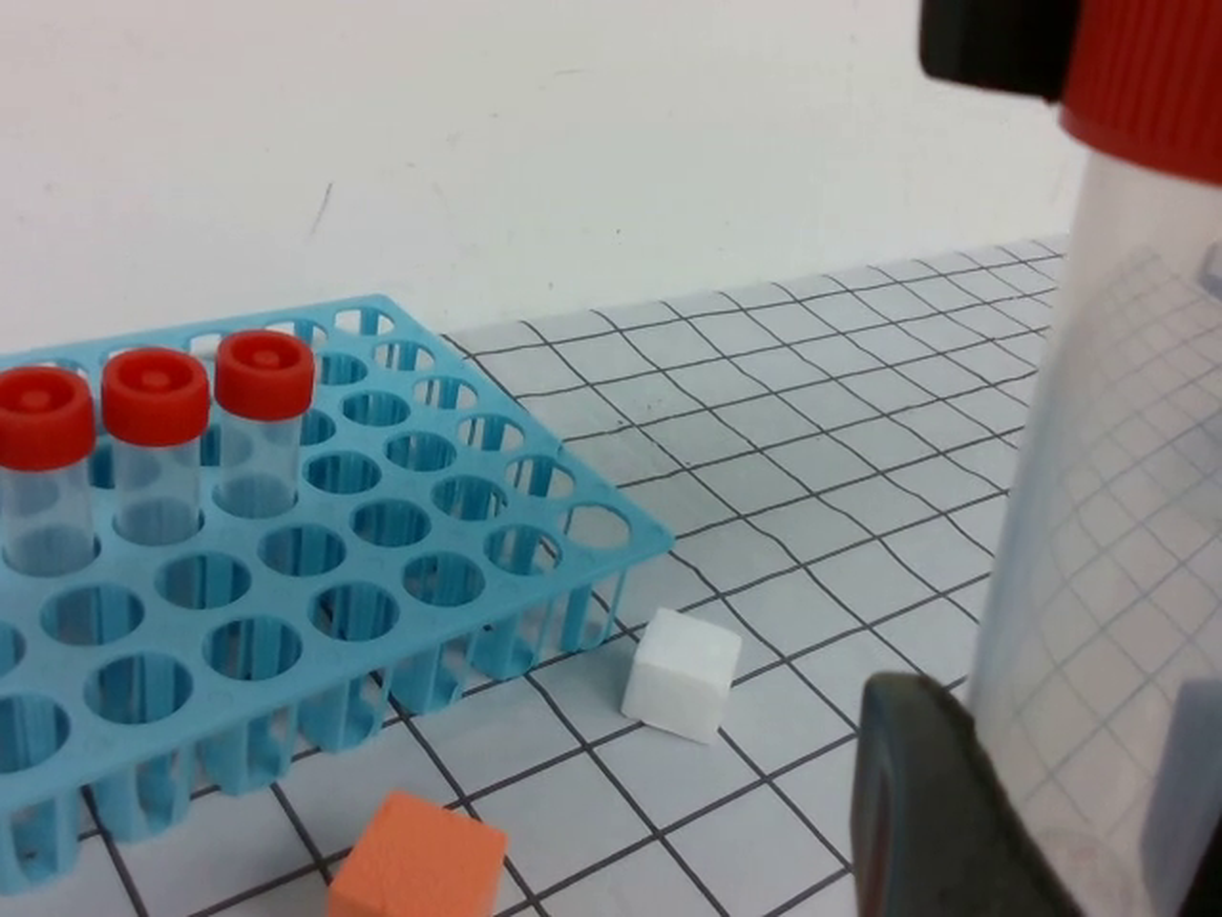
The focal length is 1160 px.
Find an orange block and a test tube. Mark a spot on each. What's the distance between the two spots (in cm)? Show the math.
Orange block: pixel (426, 860), depth ≈ 30.7 cm
Test tube: pixel (48, 430), depth ≈ 31.6 cm
Difference across the image ≈ 15.3 cm
Depth difference = 31.6 − 30.7 = 0.9 cm
Total distance = √(difference across the image² + depth difference²) = √(15.3² + 0.9²) = 15.3 cm
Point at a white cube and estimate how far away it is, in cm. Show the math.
Pixel: (684, 660)
Edges: (663, 729), (700, 619)
Apparent size = √((700 − 663)² + (729 − 619)²) = 116 px
True size ≈ 4.2 cm
Depth = focal length × true size ÷ apparent size = 1160 × 4.2 ÷ 116 = 42.0 cm
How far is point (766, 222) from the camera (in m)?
0.730
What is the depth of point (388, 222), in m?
0.560
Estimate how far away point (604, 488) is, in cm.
44.3
